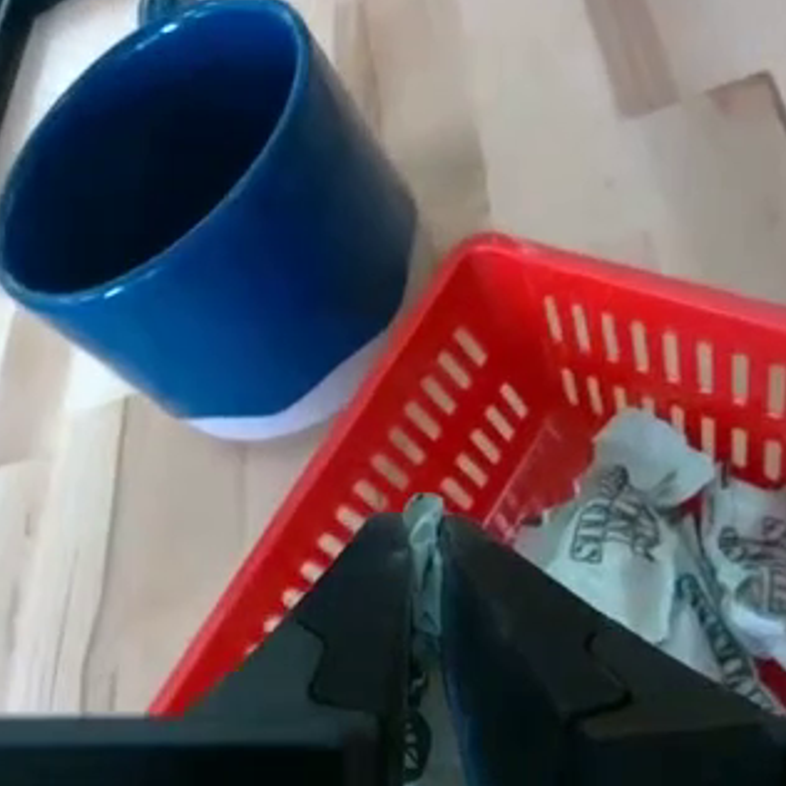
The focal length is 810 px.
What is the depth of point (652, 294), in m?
0.153
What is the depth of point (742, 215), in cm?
21.5
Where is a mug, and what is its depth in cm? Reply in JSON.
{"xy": [202, 242], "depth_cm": 18.1}
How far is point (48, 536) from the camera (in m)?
0.280
